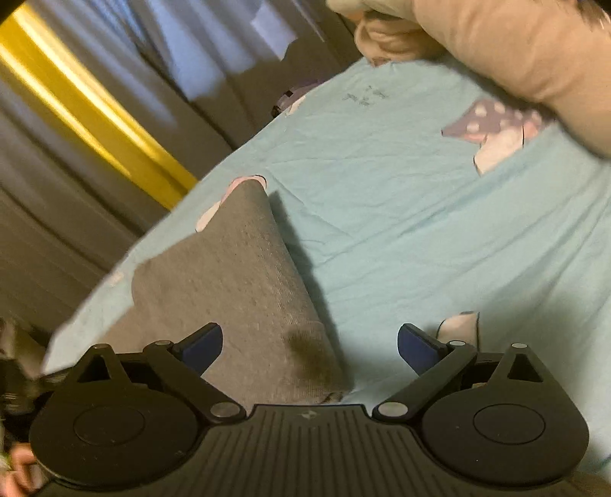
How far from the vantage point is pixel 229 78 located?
0.965 metres

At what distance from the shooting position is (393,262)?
21.7 cm

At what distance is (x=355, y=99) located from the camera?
382mm

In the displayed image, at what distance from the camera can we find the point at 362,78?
402mm

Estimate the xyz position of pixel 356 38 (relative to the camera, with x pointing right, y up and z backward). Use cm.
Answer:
(9.3, 43.9, -43.5)

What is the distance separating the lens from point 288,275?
0.786ft

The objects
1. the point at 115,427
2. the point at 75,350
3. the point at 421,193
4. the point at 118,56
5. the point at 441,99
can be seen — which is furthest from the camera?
the point at 118,56

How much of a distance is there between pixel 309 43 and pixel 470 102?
1036 mm

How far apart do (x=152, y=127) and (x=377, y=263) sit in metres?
1.111

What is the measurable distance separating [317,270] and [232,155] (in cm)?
39.2

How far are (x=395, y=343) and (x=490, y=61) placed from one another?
10.94 inches

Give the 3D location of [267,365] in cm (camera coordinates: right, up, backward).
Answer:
(-3.1, -7.8, -20.4)

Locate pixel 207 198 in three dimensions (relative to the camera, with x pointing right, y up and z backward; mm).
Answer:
(-176, 107, -467)

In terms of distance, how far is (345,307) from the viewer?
21.9 centimetres

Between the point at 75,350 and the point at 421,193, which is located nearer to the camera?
the point at 421,193

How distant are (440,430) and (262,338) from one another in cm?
18.5

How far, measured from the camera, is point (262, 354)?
211 millimetres

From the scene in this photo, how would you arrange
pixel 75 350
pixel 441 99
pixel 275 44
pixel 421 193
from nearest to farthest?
pixel 421 193
pixel 441 99
pixel 75 350
pixel 275 44

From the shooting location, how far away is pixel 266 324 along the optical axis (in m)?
0.224

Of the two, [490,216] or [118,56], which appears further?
[118,56]

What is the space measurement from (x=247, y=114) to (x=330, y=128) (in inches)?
34.78

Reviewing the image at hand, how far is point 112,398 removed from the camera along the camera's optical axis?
51mm
